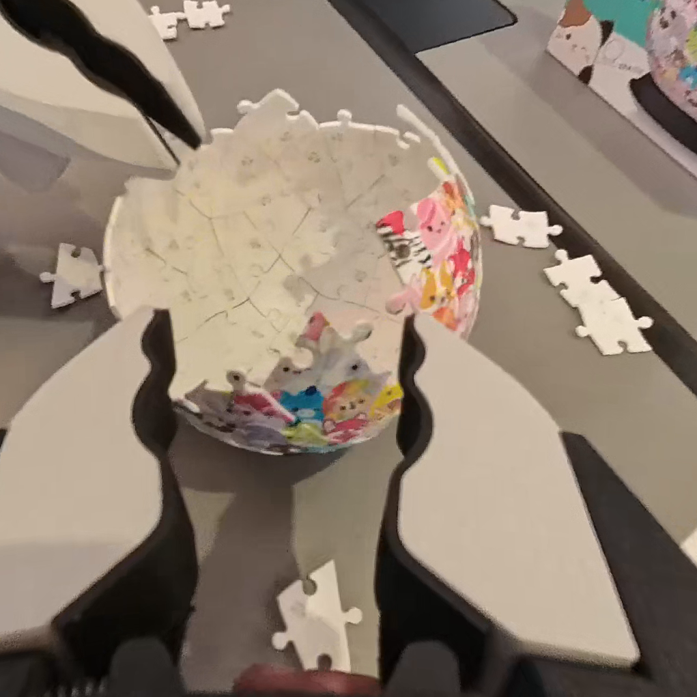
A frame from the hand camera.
Input: Less than 15cm from the camera: is that where the spot at (164, 567) is? (yes/no)
Output: yes
Input: Distance from the spot at (378, 428) to the spot at (164, 567) (centimetres)? Number only.
Output: 11.7
Input: Tell me by how much the spot at (260, 37) is farther from the camera than the spot at (658, 307). [centimetres] Number only.
Output: 8.5
Input: what depth is the spot at (159, 536) at
[centimetres] Number only.
Output: 6.9
Input: please estimate depth for the spot at (565, 457)
[centimetres] Number only.
Output: 9.0
Input: How far do you reckon the spot at (565, 457) is from the spot at (159, 536) (centimetres)? Number only.
Output: 6.2
Input: What depth does the camera see the spot at (89, 16) at (centimetres)? Number only.
Output: 16.6
